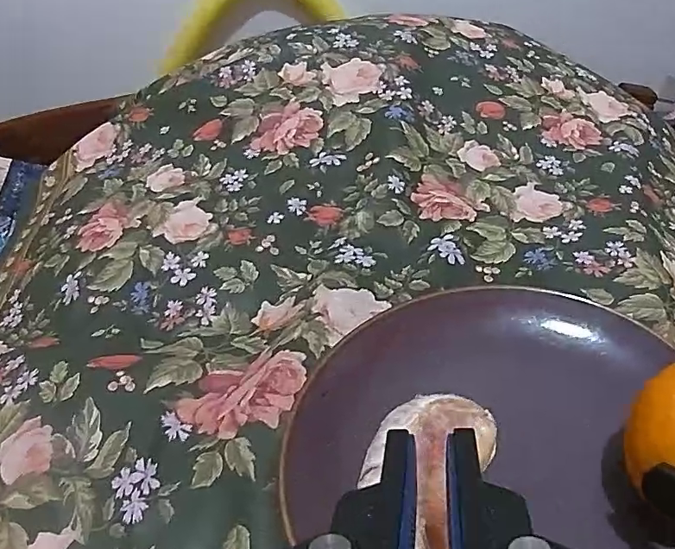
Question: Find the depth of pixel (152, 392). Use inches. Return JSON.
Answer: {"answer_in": 9.0}

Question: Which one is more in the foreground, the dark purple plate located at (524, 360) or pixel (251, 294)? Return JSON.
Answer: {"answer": "dark purple plate located at (524, 360)"}

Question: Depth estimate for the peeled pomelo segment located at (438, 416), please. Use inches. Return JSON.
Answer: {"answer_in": 7.8}

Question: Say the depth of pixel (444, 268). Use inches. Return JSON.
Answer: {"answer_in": 12.3}

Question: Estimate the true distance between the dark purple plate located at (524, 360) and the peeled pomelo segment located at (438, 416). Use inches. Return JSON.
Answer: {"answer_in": 2.3}

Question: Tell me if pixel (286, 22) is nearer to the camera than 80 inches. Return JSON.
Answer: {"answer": true}

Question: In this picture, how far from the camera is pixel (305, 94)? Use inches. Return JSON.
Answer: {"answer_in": 17.9}

